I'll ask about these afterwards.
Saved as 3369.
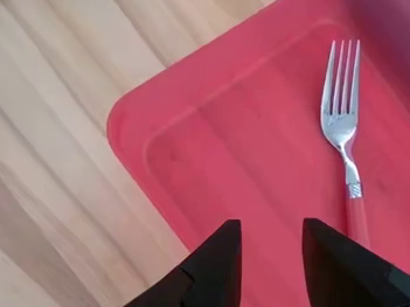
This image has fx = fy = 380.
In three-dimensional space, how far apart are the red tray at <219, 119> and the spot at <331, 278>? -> 17 cm
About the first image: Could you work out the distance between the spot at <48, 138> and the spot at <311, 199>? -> 16 cm
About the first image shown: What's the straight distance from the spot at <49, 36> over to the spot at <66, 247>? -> 13 cm
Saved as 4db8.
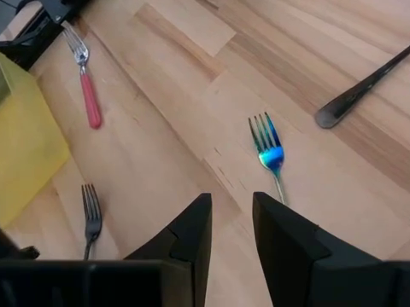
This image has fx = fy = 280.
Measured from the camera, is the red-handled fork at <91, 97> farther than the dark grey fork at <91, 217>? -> yep
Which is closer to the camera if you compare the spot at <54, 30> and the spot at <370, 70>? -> the spot at <370, 70>
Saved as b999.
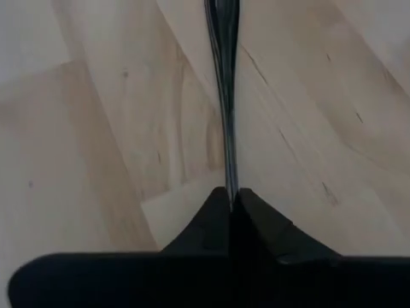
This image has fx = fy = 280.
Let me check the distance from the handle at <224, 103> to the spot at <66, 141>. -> 6 cm
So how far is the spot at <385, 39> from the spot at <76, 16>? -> 13 cm
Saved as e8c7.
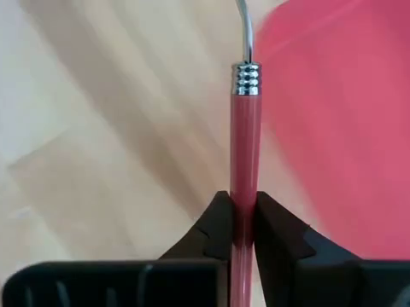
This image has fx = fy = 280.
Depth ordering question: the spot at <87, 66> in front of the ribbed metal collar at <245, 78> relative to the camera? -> nope
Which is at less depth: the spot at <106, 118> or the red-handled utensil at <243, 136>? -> the red-handled utensil at <243, 136>
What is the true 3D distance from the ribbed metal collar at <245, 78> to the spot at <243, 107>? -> 1 cm
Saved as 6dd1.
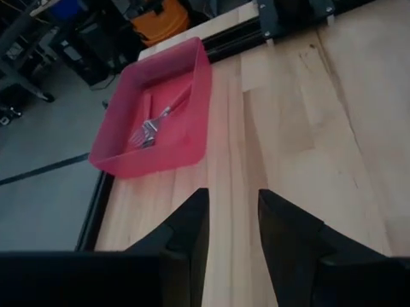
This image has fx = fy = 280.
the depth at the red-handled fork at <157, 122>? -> 52 cm
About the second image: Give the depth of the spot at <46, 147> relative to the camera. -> 36 cm
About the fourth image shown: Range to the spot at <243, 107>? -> 9 cm
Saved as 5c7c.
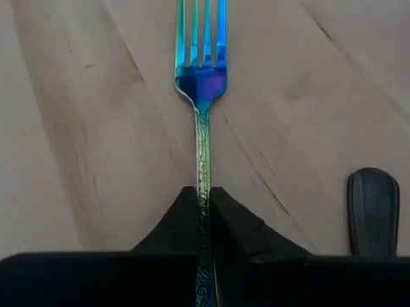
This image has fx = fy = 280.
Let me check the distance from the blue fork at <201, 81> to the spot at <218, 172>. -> 3 cm
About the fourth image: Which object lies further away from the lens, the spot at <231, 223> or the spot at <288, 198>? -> the spot at <288, 198>
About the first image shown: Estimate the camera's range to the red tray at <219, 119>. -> 24 cm
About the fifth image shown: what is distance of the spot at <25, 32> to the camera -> 337 cm
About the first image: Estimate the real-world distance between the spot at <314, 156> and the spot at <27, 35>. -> 19 cm
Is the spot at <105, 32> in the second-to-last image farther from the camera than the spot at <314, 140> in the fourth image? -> yep
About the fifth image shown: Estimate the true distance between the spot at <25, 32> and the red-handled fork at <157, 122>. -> 378 cm
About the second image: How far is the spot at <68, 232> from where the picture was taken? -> 36 cm
